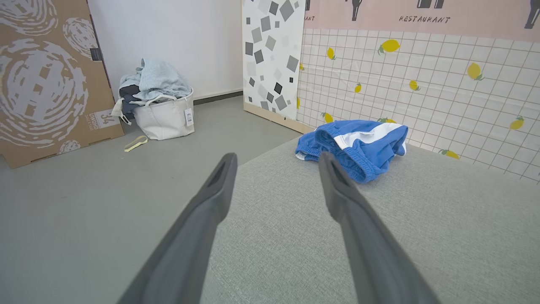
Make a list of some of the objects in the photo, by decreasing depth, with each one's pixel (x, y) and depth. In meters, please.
- yellow shoehorn: [141, 140], 1.328 m
- white laundry basket: [173, 118], 1.279 m
- light blue towel: [155, 77], 1.188 m
- dark blue cloth: [127, 107], 1.161 m
- light blue towel: [365, 150], 0.370 m

